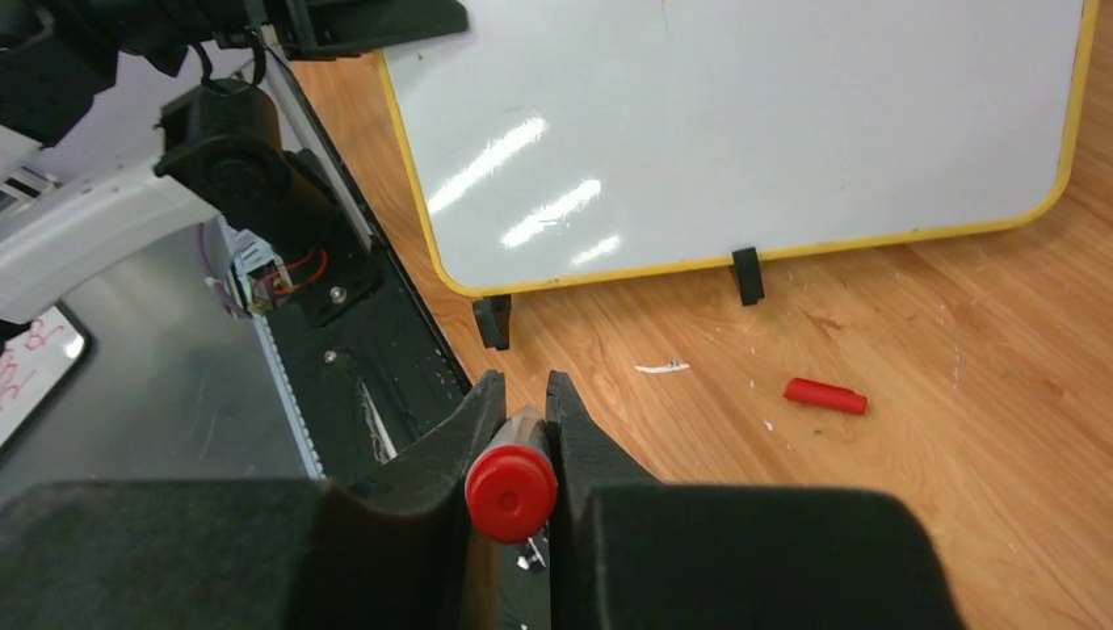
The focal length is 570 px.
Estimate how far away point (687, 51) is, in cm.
29.2
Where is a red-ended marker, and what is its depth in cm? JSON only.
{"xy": [809, 393], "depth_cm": 31.5}
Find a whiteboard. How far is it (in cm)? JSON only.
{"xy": [639, 137], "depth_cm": 31.0}
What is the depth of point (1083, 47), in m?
0.267
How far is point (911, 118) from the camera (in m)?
0.289
